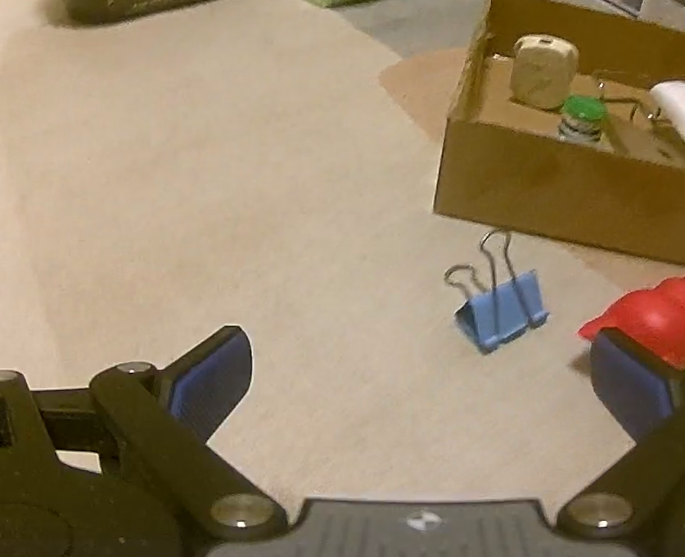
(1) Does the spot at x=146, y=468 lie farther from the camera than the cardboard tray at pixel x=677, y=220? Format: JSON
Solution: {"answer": false}
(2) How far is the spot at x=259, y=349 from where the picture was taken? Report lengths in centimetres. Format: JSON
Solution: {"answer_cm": 27.6}
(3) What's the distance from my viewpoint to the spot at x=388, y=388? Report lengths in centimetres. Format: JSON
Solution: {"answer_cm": 26.4}
